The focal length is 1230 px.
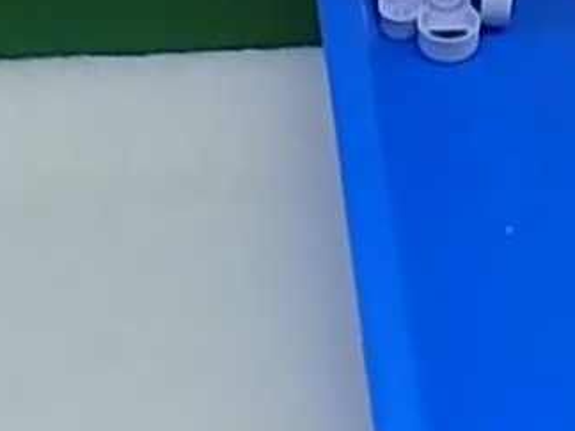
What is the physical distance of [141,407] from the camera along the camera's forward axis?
1.028 feet

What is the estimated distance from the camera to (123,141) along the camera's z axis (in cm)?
37.1

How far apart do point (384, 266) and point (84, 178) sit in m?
0.10

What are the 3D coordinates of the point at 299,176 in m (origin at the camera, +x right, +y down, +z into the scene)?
(0.003, -0.011, 0.361)

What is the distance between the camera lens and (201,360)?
322mm

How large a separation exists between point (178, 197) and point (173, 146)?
18mm

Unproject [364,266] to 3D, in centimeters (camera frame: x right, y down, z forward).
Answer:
(1.9, 1.3, 30.7)

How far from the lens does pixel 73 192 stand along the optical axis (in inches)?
14.19

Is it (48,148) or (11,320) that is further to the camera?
(48,148)

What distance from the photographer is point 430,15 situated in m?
0.39

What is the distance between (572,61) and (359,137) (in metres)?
0.09

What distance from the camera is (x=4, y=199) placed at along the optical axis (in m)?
0.36

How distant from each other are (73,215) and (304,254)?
6.8cm

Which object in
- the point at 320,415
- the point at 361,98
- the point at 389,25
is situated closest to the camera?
the point at 320,415

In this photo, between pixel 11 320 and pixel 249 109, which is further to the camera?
pixel 249 109

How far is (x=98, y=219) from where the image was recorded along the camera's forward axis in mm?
355

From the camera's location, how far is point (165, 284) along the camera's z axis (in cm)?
34.0

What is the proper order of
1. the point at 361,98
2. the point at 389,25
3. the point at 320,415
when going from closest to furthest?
the point at 320,415, the point at 361,98, the point at 389,25

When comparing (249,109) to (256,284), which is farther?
(249,109)

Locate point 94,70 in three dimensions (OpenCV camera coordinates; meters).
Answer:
(-0.059, -0.045, 0.387)

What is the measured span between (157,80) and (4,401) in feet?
0.38

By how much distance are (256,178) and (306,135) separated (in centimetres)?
2.0

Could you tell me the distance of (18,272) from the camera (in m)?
0.34
